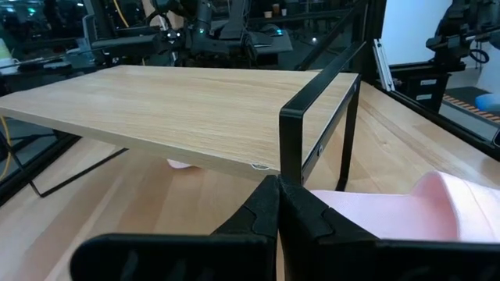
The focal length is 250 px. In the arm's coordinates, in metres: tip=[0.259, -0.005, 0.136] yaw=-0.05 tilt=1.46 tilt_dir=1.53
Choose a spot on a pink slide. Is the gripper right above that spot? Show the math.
Pink slide: at (448, 211)
Spot straight below the gripper: below the picture
Error right in the picture ≈ 0.150 m
Error up in the picture ≈ 0.074 m
Picture right, in the arm's axes = (cos(yaw), sin(yaw)) = (cos(-0.05), sin(-0.05)) = (0.999, -0.050)
Picture up, in the arm's axes = (-sin(yaw), cos(yaw)) = (0.050, 0.999)
Move = error right · picture right + error up · picture up = 0.150 · (0.999, -0.050) + 0.074 · (0.050, 0.999) = (0.154, 0.066) m
Target = tip + move = (0.259, -0.005) + (0.154, 0.066) = (0.413, 0.061) m
Length of the move = √(0.154² + 0.066²) = 0.168 m
Lined up (within 0.02 m)? 0.168 ≥ 0.02, so no
